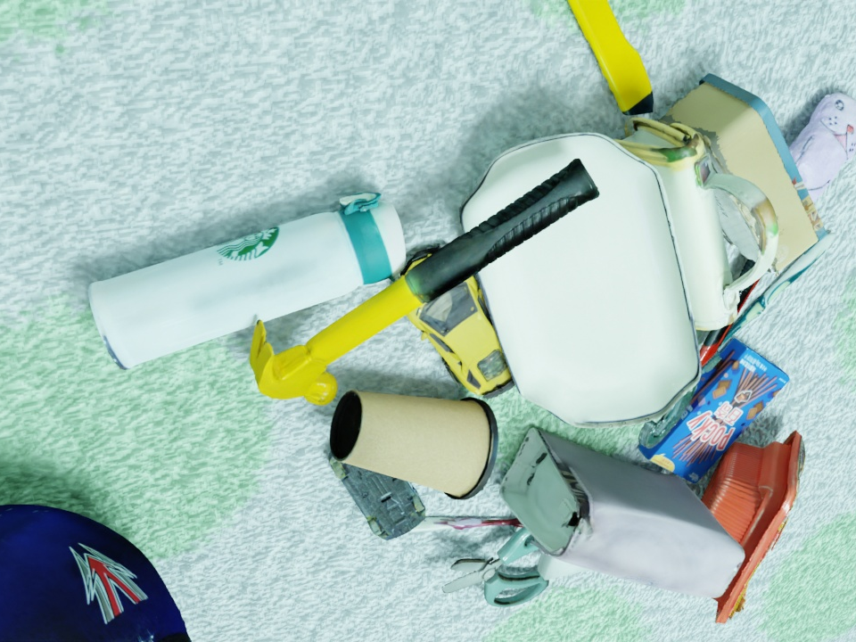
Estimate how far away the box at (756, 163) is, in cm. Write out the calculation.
Edge pixels: (697, 85), (814, 243)
True size parallel to the image plane ≈ 16.6 cm
Size in pixels = sqrt((814 - 697)^2 + (243 - 85)^2) = 197 px
Focal length ≈ 820 px
Distance = focal length * true size / size in pixels = 820 * 16.6 / 197 = 69.1 cm
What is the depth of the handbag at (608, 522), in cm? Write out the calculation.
Edge pixels: (502, 479), (742, 561)
True size parallel to the image plane ≈ 24.8 cm
Size in pixels = sqrt((742 - 502)^2 + (561 - 479)^2) = 254 px
Distance = focal length * true size / size in pixels = 820 * 24.8 / 254 = 80.1 cm
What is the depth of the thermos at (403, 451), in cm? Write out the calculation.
Edge pixels: (329, 439), (496, 450)
True size parallel to the image plane ≈ 14.5 cm
Size in pixels = sqrt((496 - 329)^2 + (450 - 439)^2) = 167 px
Distance = focal length * true size / size in pixels = 820 * 14.5 / 167 = 71.2 cm
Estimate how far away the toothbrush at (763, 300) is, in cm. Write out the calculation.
Edge pixels: (828, 232), (702, 364)
True size parallel to the image plane ≈ 18.3 cm
Size in pixels = sqrt((828 - 702)^2 + (364 - 232)^2) = 182 px
Distance = focal length * true size / size in pixels = 820 * 18.3 / 182 = 82.5 cm
